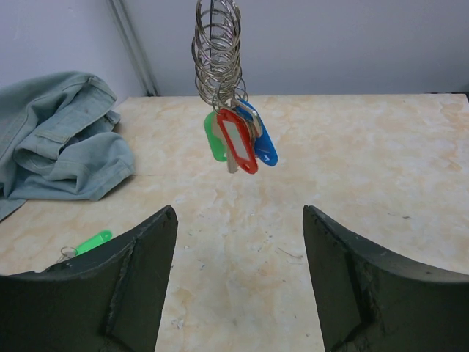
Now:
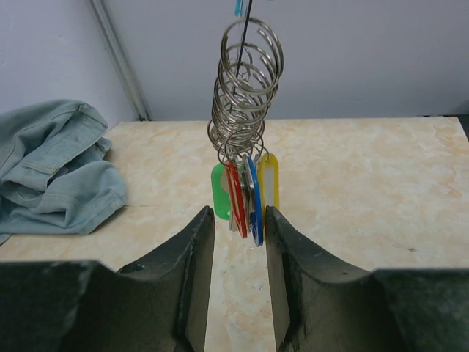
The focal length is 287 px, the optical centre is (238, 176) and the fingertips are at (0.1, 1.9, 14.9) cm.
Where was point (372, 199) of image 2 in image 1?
[372, 171]
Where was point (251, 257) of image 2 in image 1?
[252, 223]
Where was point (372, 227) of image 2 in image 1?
[370, 197]
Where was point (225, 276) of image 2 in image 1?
[226, 239]
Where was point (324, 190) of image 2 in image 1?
[325, 162]
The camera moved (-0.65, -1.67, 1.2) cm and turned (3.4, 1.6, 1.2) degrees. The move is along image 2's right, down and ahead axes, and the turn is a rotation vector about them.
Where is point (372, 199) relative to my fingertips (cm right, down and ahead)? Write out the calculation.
Same point in image 1: (372, 171)
Lens distortion: small
Without the rotation = (372, 171) rotated by (-3.4, -1.6, -1.2) degrees = (362, 185)
Shift in y = 185 - 199 = -14 px
Pixels from centre = 185 - 176 = 9 px
Depth = (focal length · move down - pixels from centre · move ahead) / shift = (287 · (-1.67) - 9 · 1.2) / (-14) = (-479.29 - 10.8) / (-14) = -490.09 / (-14) = 35.0 cm
Right of the camera ≈ 16.5 cm
Down from the camera ≈ 2.8 cm
From the fingertips = (right, down, depth) - fingertips = (16.5, 2.8, 35.0) - (0.1, 1.9, 14.9) = (16.4, 0.9, 20.1) cm
Between the fingers? no
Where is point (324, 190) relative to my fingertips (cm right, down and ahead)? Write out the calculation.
Same point in image 1: (325, 162)
Lens distortion: small
Without the rotation = (325, 162) rotated by (-3.4, -1.6, -1.2) degrees = (316, 177)
Shift in y = 177 - 190 = -13 px
Pixels from centre = 177 - 176 = 1 px
Depth = (focal length · move down - pixels from centre · move ahead) / shift = (287 · (-1.67) - 1 · 1.2) / (-13) = (-479.29 - 1.2) / (-13) = -480.49 / (-13) = 37.0 cm
Right of the camera = (x - centre x) · depth / focal length = (324 - 238) · 37.0 / 287 = 11.1 cm
Down from the camera = (y - centre y) · depth / focal length = (190 - 176) · 37.0 / 287 = 1.8 cm
From the fingertips = (right, down, depth) - fingertips = (11.1, 1.8, 37.0) - (0.1, 1.9, 14.9) = (11.0, -0.1, 22.1) cm
Between the fingers? no
